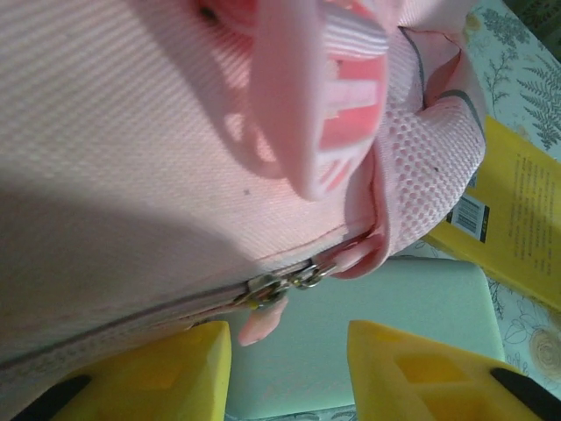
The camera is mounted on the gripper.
Pixel (177, 288) is less than 40mm from camera, true? Return a boolean.
false
Pixel (505, 195) is less than 150mm from camera, true? Return a boolean.
false
Pixel (496, 303) is less than 110mm from camera, true? Return a boolean.
false
Pixel (322, 294) is less than 310mm from camera, true? Return a boolean.
true
Pixel (518, 89) is less than 200mm from camera, true? Return a boolean.
false
